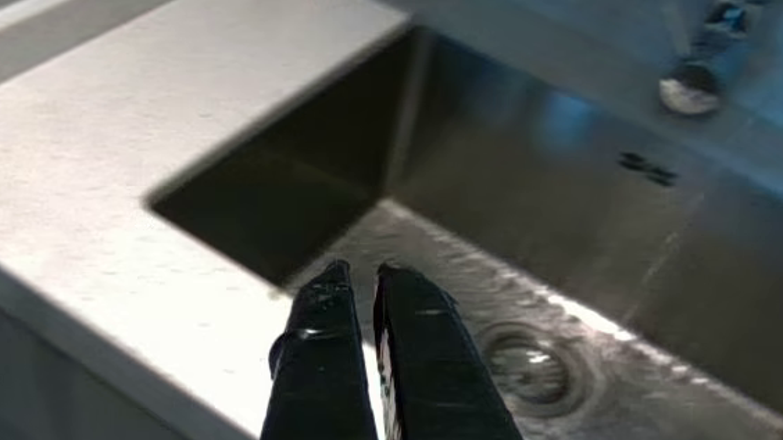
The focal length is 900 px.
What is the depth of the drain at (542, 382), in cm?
88.2
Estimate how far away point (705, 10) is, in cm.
79.8
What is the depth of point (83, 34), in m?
0.699
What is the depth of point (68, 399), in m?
0.603
